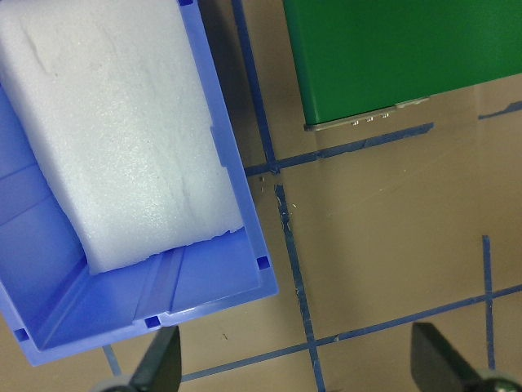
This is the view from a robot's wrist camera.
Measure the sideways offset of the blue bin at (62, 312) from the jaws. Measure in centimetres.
Left by 18.6 centimetres.

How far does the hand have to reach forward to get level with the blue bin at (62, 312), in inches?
6.3 inches.

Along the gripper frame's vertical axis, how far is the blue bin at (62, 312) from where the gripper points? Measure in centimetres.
Down by 5.9 centimetres.

